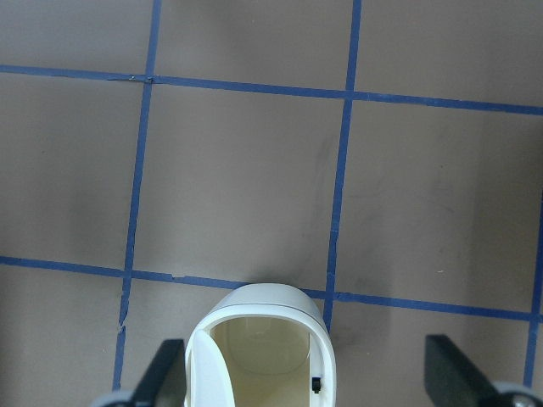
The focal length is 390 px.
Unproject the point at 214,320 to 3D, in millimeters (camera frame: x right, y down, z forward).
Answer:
(-53, 102, 332)

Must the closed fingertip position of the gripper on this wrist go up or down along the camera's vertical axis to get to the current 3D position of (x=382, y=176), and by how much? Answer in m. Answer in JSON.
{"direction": "up", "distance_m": 0.088}

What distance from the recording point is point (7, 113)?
18.95 inches

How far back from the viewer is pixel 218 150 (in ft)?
1.539

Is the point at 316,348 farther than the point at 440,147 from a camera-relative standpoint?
No

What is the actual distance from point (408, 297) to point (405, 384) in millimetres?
102

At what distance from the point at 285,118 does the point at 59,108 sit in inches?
10.88

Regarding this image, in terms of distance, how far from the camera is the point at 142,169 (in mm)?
473

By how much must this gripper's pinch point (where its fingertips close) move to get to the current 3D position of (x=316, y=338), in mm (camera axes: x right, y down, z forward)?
(22, 56, 170)

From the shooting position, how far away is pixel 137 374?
1.562ft

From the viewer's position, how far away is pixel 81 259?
18.85 inches

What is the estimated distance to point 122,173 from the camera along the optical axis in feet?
1.556

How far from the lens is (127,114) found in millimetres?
474

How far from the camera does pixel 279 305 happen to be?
0.339 meters

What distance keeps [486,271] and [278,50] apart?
1.161 ft

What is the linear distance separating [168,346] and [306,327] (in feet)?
0.683

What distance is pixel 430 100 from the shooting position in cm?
45.4

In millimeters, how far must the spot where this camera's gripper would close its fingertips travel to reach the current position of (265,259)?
308

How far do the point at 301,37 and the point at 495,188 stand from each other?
0.936 ft

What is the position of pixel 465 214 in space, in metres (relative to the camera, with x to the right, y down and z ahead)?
(0.218, 0.016, 0.453)

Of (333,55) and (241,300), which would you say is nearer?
(241,300)

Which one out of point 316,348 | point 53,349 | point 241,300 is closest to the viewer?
point 316,348

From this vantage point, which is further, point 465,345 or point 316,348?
point 465,345

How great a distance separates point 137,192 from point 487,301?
430 mm

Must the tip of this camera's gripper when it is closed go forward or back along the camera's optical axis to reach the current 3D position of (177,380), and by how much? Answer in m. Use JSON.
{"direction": "back", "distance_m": 0.025}

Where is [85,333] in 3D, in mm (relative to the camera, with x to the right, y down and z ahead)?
(-234, 163, 480)

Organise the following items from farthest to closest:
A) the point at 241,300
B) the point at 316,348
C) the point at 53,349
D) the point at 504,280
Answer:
the point at 53,349 > the point at 504,280 > the point at 241,300 > the point at 316,348
